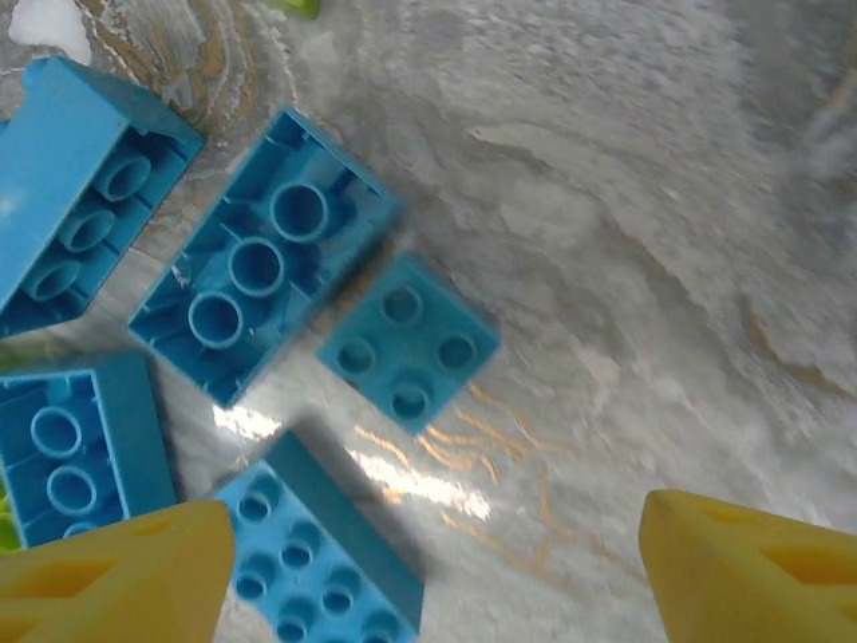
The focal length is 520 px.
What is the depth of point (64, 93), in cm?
10.2
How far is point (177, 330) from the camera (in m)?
0.12
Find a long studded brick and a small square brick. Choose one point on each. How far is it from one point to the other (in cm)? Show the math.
Long studded brick: pixel (315, 555), depth: about 13.1 cm
Small square brick: pixel (409, 342), depth: about 12.0 cm
Offset in the image plane: about 5.9 cm
Depth offset = 13.1 - 12.0 = 1.1 cm
Total distance = sqrt(offset in the image plane^2 + depth offset^2) = sqrt(5.9^2 + 1.1^2) = 6.0 cm
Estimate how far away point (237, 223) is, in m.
0.12
